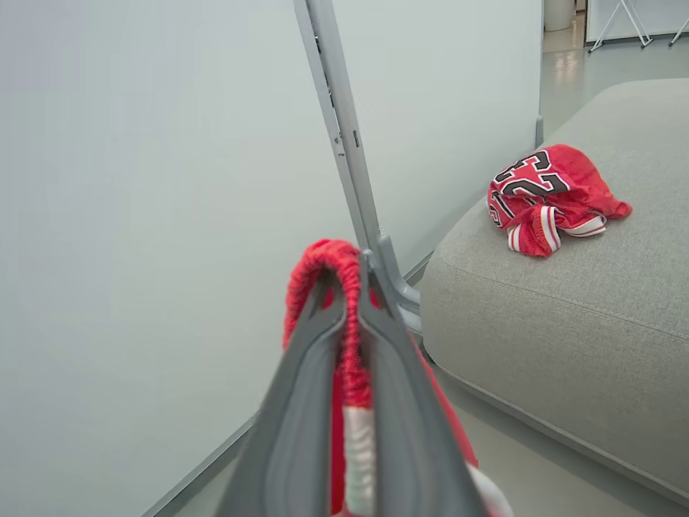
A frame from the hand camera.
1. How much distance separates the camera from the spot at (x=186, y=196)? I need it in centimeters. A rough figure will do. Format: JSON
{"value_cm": 52}
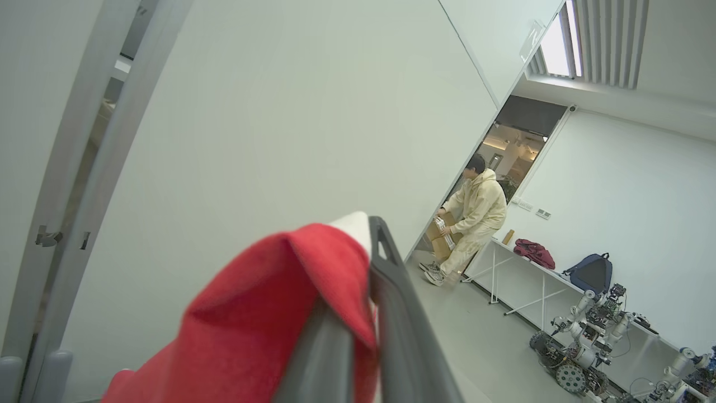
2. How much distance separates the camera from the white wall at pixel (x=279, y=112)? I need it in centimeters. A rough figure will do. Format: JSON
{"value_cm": 56}
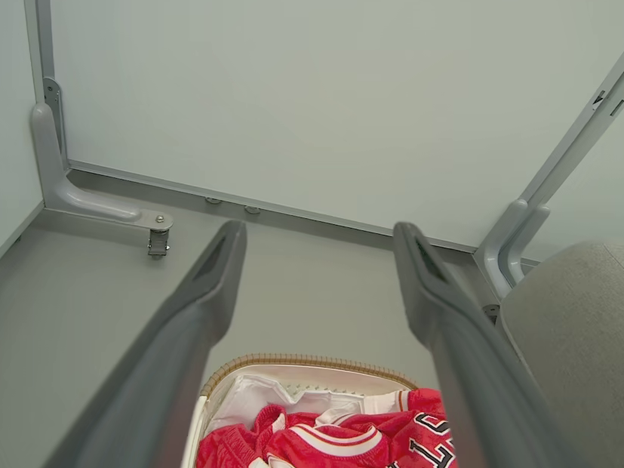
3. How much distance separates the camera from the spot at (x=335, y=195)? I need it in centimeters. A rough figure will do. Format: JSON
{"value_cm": 80}
